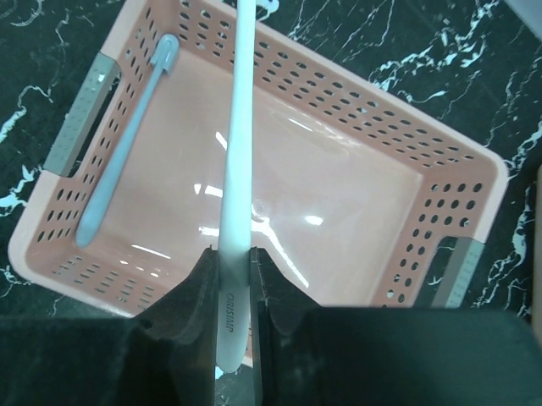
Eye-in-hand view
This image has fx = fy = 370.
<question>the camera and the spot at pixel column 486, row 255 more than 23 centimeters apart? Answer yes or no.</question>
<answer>yes</answer>
